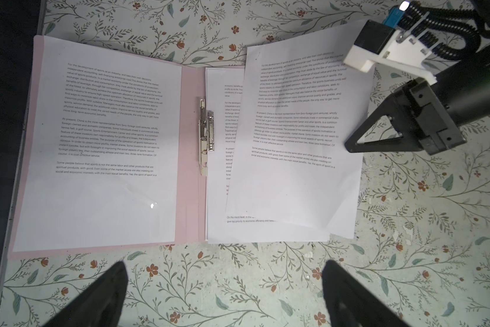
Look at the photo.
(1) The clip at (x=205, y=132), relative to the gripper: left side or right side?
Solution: left
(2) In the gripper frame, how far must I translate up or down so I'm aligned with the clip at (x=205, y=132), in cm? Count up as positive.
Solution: -3.3
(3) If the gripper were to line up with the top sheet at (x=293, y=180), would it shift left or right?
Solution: right
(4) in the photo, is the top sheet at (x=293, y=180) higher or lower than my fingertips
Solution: higher
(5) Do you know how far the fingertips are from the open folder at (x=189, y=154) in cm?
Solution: 28.1
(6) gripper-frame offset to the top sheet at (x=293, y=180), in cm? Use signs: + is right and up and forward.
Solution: 12.1, -9.3, 22.2
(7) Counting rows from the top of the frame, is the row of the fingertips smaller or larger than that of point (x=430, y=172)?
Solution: larger
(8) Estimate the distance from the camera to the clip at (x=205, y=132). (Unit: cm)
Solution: 36.2
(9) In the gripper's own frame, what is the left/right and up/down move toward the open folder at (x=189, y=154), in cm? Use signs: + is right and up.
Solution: -5.9, -6.6
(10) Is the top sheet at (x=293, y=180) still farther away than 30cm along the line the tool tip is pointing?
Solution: no
